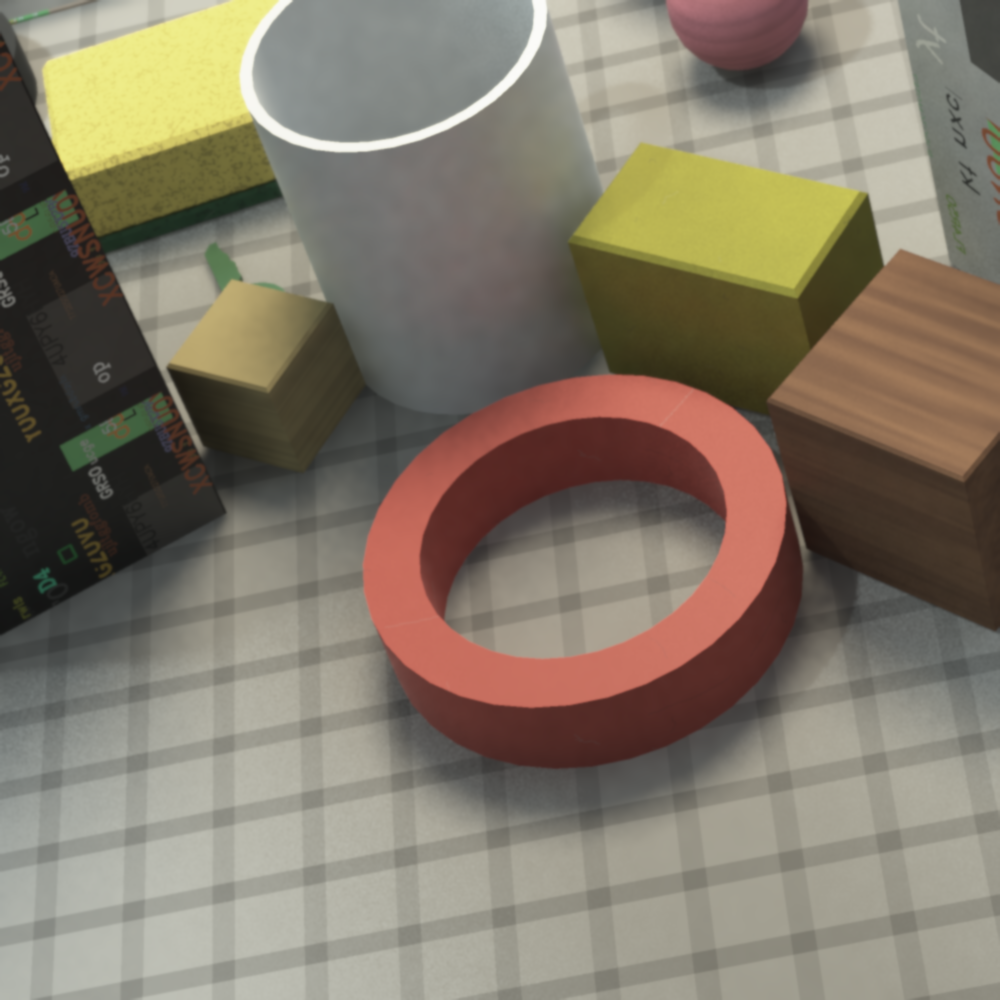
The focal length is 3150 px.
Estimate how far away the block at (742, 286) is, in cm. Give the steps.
Real size ≈ 7.1 cm
Edge pixels: (569, 246), (845, 310)
Apparent size = √((845 − 569)² + (310 − 246)²) = 283 px
Depth = focal length × real size ÷ apparent size = 3150 × 7.1 ÷ 283 = 79.0 cm
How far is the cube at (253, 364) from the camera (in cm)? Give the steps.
Real size ≈ 4.5 cm
Edge pixels: (197, 325), (337, 423)
Apparent size = √((337 − 197)² + (423 − 325)²) = 171 px
Depth = focal length × real size ÷ apparent size = 3150 × 4.5 ÷ 171 = 82.9 cm
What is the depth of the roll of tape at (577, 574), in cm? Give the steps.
Real size ≈ 10.2 cm
Edge pixels: (382, 643), (788, 501)
Apparent size = √((788 − 382)² + (643 − 501)²) = 430 px
Depth = focal length × real size ÷ apparent size = 3150 × 10.2 ÷ 430 = 74.7 cm
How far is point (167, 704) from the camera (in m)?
0.787
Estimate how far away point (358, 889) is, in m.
0.734
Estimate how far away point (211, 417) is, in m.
0.829
